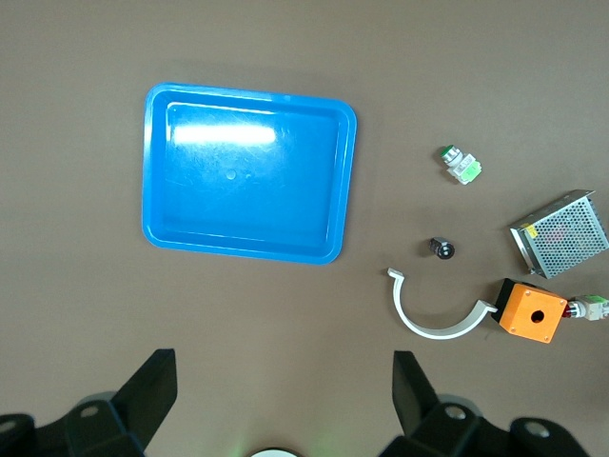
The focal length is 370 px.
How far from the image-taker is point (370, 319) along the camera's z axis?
662 millimetres

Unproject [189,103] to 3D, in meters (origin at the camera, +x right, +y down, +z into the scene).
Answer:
(-0.190, -0.209, 0.594)

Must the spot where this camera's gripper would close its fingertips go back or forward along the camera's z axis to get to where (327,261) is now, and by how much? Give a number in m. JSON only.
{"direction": "forward", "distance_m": 0.450}

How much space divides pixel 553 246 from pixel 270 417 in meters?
0.586

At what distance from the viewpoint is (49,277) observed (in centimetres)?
65.8

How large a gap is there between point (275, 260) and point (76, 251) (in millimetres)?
354

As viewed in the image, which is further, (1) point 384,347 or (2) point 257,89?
(1) point 384,347

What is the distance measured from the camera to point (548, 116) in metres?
0.590

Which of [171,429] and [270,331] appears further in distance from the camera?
[171,429]

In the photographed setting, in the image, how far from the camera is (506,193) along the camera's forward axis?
615 mm

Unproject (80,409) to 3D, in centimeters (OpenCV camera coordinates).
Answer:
(-6.5, 5.1, 10.4)

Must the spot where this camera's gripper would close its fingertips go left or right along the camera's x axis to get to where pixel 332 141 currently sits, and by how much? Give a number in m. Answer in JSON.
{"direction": "right", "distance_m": 0.051}

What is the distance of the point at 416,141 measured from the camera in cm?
60.2

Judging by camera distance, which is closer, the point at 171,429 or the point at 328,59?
the point at 328,59

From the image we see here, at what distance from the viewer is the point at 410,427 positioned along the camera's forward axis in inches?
4.78

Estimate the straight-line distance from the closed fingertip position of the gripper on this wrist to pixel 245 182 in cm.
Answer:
48.7

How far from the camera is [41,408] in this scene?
71.0 centimetres

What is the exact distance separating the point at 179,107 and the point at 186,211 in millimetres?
172

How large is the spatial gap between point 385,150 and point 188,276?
0.403 metres

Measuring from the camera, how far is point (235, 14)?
57.1 cm

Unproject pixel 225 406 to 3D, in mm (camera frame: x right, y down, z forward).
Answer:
(-158, 331, 701)

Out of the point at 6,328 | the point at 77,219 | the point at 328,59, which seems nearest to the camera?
the point at 328,59

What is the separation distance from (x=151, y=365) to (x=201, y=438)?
0.697 meters

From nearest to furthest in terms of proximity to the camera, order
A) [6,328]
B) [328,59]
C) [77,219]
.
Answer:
[328,59], [77,219], [6,328]

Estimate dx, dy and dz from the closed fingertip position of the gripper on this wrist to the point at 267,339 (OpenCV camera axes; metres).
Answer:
(-0.062, 0.133, 0.509)

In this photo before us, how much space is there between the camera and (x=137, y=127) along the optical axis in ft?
1.989

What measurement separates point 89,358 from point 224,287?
0.298m
